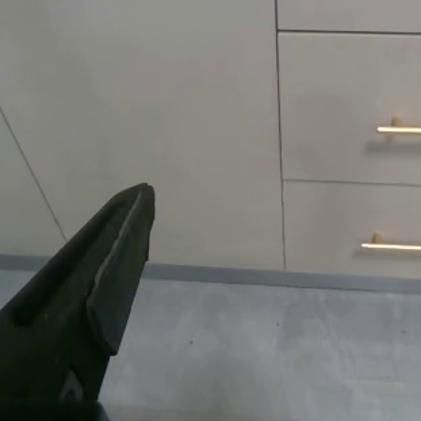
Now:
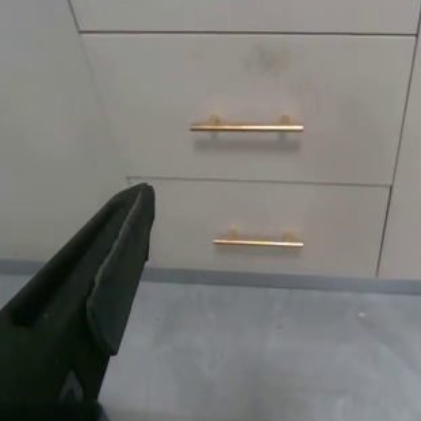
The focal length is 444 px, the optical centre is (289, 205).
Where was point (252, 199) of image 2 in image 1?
[407, 204]
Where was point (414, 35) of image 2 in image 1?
out of view
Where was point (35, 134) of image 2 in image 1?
[200, 137]
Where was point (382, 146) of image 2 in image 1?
out of view
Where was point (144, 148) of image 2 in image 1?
[311, 151]
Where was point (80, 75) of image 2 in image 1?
[269, 77]
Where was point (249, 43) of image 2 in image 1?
out of view
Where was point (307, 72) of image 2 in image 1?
out of view
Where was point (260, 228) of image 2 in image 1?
[405, 232]
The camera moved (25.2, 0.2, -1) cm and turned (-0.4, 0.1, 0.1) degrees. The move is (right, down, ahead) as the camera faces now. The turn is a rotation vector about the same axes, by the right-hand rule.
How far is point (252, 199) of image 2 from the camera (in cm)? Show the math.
Same point in image 1: (407, 204)
Lens distortion: small
Without the rotation = (407, 204) rotated by (0.4, -0.1, -0.1) degrees = (406, 201)
Disparity in x = 406 - 252 = 154 px
Pixels from centre = 406 - 289 = 117 px
Depth = (focal length × move right - pixels from centre × move ahead) / disparity = (444 × 25.2 - 117 × (-1)) / 154 = (11188.8 - (-117)) / 154 = 11305.8 / 154 = 73.4 cm
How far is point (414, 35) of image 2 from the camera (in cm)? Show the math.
Same point in image 1: out of view, so can't triangulate
Estimated depth ≈ 52.3 cm
